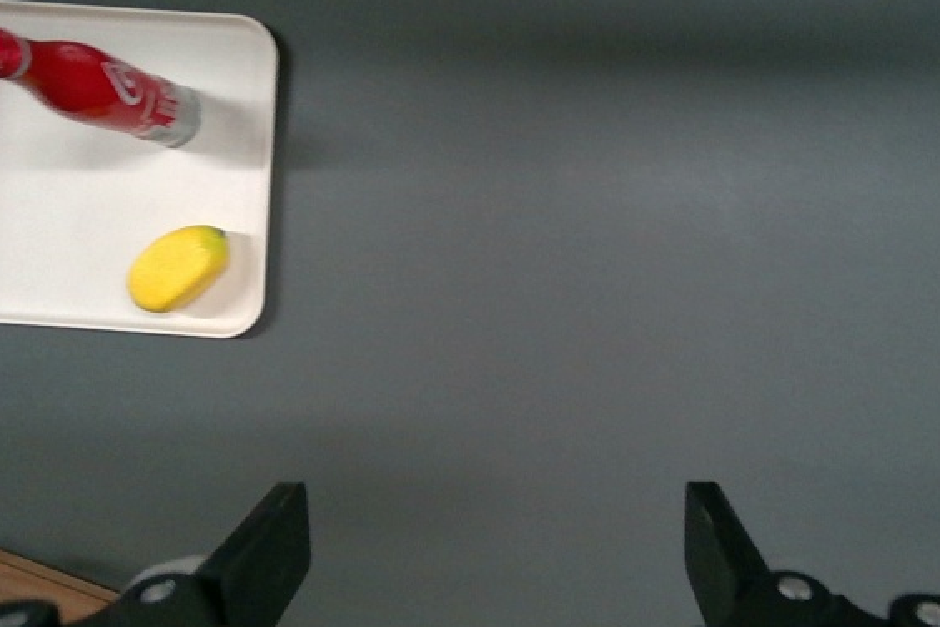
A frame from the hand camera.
Operator: How far apart sideways are the gripper tips and the coke bottle, and in what direction? [centimetres] A rough figure will do. Say it as you would aloud.
Robot: Left by twenty-seven centimetres.
Operator: Q: Based on the wrist camera image, which vertical direction must the end effector shift to point directly at the coke bottle?
Robot: Up.
